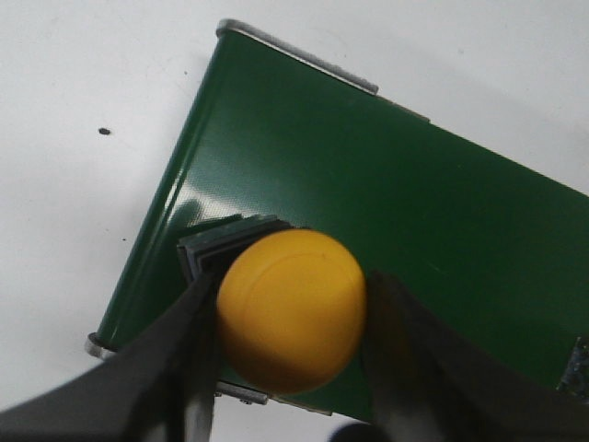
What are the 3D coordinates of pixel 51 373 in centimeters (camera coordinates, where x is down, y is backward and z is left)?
(9.3, -24.5, 13.1)

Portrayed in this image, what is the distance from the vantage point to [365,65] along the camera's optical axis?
0.977 ft

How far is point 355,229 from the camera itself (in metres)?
0.218

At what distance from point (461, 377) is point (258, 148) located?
5.94 inches

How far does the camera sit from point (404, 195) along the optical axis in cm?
22.6

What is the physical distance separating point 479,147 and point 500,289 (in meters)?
0.075

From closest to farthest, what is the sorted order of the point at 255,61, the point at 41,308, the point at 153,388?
1. the point at 153,388
2. the point at 255,61
3. the point at 41,308

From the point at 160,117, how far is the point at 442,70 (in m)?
0.191

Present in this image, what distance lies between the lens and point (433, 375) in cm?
7.9

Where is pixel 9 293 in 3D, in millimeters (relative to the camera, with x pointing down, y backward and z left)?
(49, -241, 151)

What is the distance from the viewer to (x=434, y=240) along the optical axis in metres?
0.229

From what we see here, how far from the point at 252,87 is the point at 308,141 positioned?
0.036m

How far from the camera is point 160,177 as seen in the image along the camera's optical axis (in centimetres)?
26.2

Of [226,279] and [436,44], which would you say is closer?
[226,279]

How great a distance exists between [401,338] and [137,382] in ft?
0.173

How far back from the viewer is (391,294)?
0.106m

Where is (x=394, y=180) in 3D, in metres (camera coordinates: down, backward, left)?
(-0.010, -0.225, -0.049)

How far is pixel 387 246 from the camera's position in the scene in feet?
0.730

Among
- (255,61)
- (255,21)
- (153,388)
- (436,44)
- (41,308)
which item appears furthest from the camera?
(436,44)

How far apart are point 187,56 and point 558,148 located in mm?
270

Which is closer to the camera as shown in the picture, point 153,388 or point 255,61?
point 153,388

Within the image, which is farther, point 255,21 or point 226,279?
point 255,21

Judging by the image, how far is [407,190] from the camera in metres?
0.226
